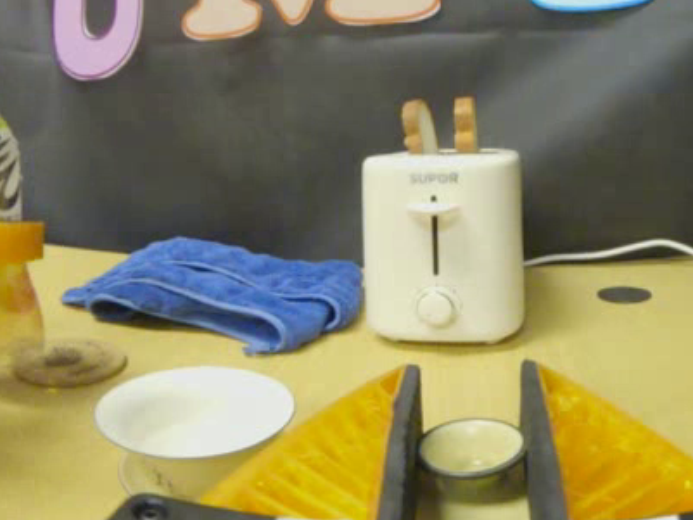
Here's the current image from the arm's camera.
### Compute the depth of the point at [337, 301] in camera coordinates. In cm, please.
52.6

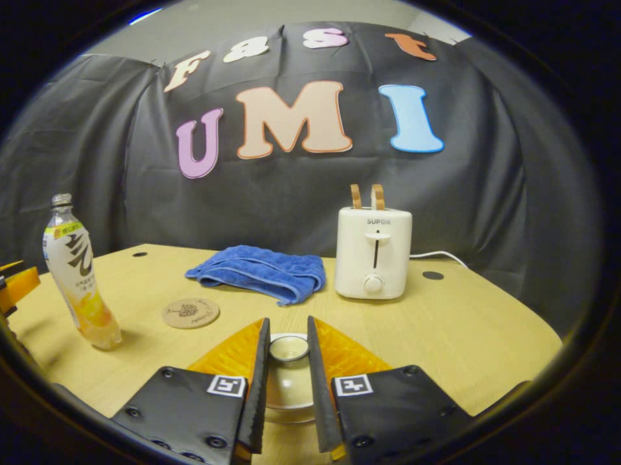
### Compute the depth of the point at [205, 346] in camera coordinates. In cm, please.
19.6

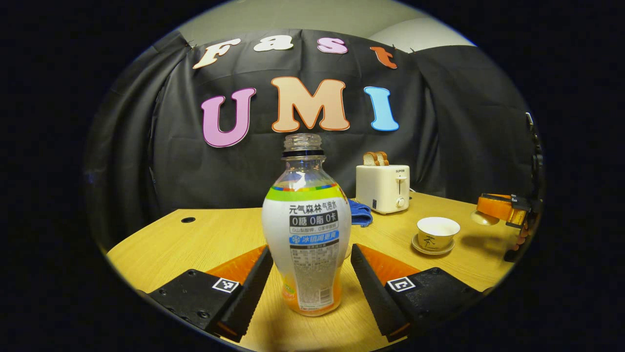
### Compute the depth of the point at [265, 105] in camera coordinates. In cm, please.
64.4

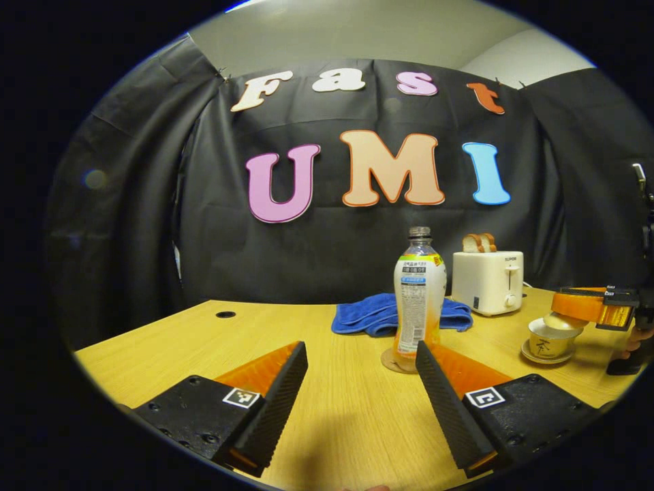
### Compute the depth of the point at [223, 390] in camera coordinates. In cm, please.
6.9

